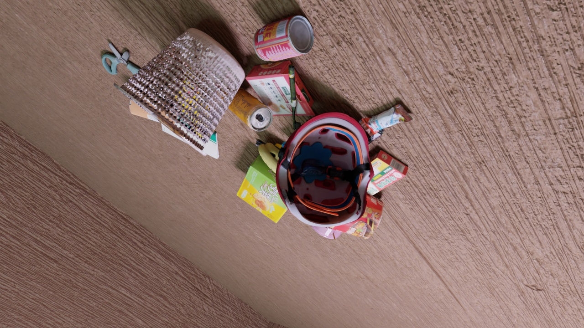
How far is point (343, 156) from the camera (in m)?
0.83
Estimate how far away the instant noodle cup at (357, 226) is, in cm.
107.4
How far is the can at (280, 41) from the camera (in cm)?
74.3
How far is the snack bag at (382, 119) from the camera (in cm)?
81.6
